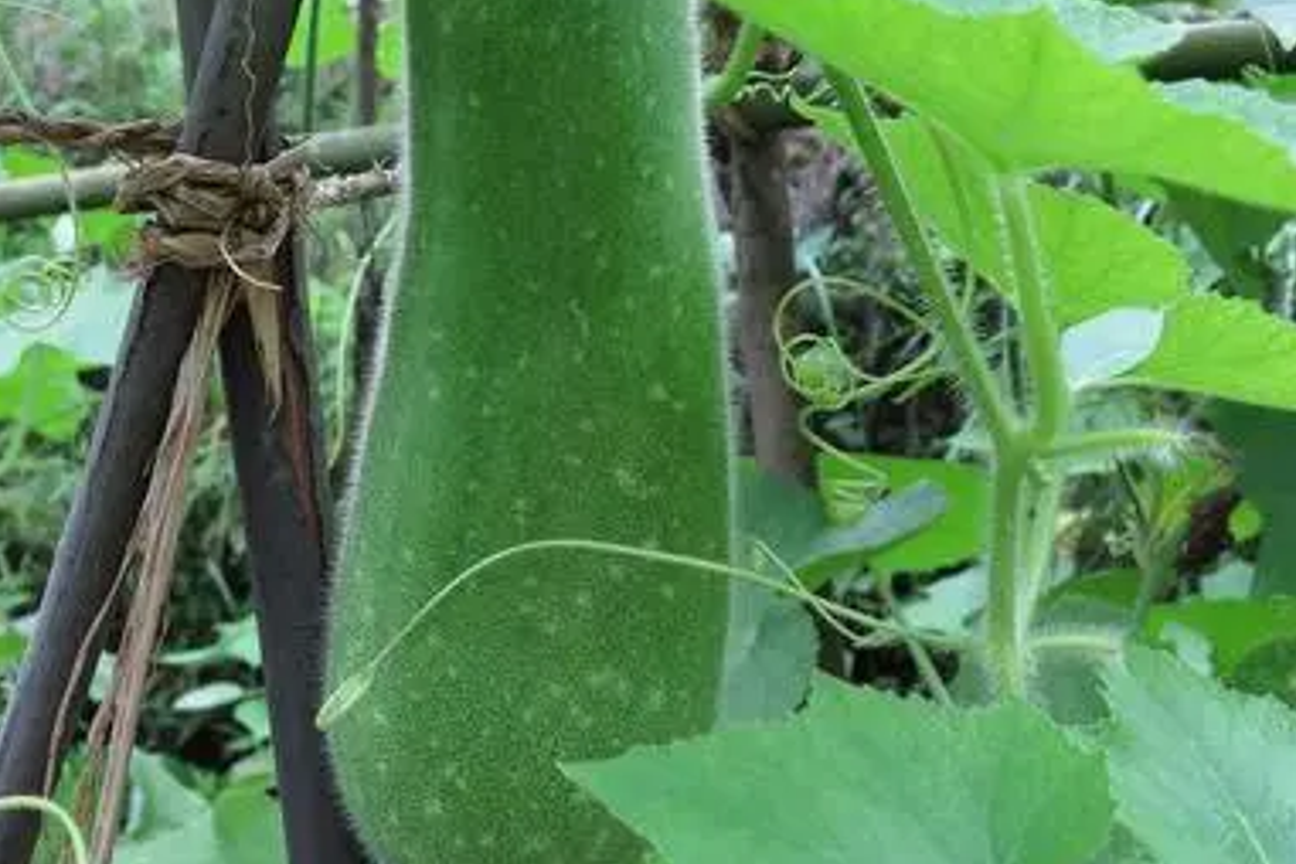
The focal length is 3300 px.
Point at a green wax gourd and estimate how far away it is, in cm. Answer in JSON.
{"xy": [532, 409], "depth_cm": 102.2}
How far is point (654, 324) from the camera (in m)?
1.02
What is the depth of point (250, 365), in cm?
107.3
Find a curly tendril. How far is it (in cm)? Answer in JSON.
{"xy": [617, 552], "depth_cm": 100.9}
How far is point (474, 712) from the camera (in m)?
1.02
